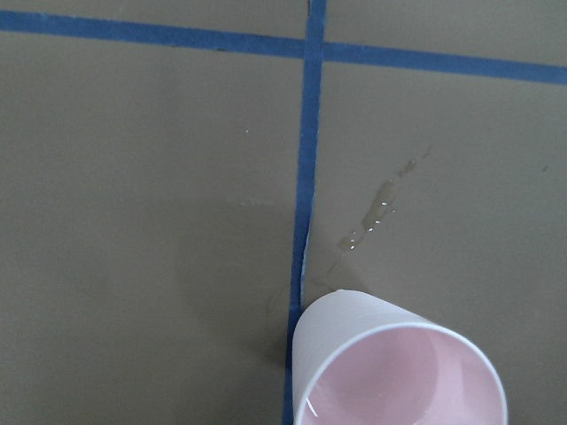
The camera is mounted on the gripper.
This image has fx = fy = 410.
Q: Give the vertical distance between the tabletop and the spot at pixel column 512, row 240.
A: Its height is 0.0 centimetres.
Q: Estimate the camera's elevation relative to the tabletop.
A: It's 21.6 centimetres up.
